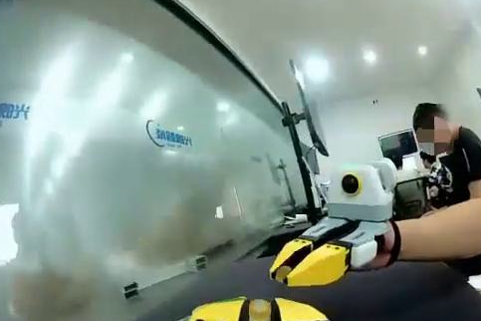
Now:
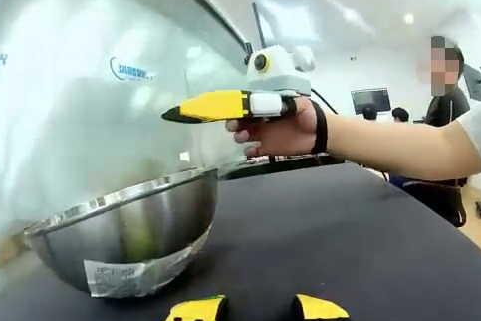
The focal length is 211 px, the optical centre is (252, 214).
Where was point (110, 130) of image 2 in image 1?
[152, 200]
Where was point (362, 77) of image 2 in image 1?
[386, 119]
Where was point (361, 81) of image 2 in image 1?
[386, 124]
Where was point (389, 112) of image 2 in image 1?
[416, 154]
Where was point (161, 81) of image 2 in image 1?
[201, 143]
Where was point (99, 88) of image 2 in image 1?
[138, 152]
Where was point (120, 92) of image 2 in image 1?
[161, 157]
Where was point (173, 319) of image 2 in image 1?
on the gripper
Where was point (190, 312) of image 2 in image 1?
on the gripper
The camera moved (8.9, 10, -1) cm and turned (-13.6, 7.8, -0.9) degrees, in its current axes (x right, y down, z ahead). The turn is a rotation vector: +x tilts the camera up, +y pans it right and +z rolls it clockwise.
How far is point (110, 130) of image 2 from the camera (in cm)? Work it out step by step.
In image 1: (152, 200)
Lens distortion: too large to triangulate
Estimated depth ≈ 56.9 cm
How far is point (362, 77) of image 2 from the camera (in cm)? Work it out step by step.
In image 1: (386, 119)
Lens distortion: too large to triangulate
Estimated depth ≈ 276.5 cm
